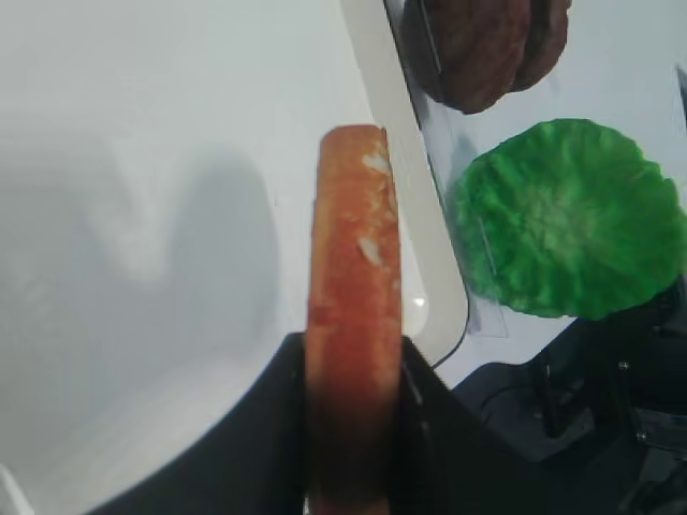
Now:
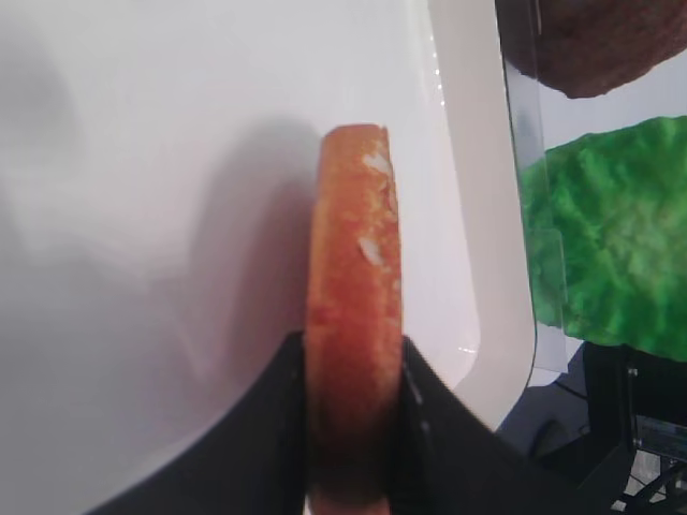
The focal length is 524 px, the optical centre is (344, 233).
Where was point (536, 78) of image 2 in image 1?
[442, 102]
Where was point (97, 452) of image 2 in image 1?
[120, 323]
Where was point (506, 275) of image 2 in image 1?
[438, 251]
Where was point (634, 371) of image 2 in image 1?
[624, 364]
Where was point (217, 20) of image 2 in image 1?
[195, 79]
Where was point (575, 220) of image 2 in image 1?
[501, 211]
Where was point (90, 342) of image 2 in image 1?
[117, 258]
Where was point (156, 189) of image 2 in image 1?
[157, 174]
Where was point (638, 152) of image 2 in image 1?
[530, 151]
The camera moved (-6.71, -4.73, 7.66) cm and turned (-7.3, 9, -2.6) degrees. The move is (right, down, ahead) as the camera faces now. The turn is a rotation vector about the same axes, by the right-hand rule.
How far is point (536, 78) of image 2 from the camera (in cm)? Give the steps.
In image 1: (442, 102)
Lens distortion: small
Without the rotation = (442, 102) rotated by (7.3, -9, 2.6) degrees = (368, 34)
Disparity in x = 368 − 536 = -168 px
Pixels from centre = 368 − 344 = 24 px
Depth = (focal length × move right − pixels from centre × move ahead) / disparity = (524 × (-6.71) − 24 × 7.66) / (-168) = (-3516.04 − 183.84) / (-168) = -3699.88 / (-168) = 22.0 cm
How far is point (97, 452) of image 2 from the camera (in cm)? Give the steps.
In image 1: (120, 323)
Lens distortion: small
Without the rotation = (120, 323) rotated by (7.3, -9, 2.6) degrees = (16, 247)
Disparity in y = 247 − 452 = -205 px
Pixels from centre = 247 − 233 = 14 px
Depth = (focal length × move down − pixels from centre × move ahead) / disparity = (524 × (-4.73) − 14 × 7.66) / (-205) = (-2478.52 − 107.24) / (-205) = -2585.76 / (-205) = 12.6 cm
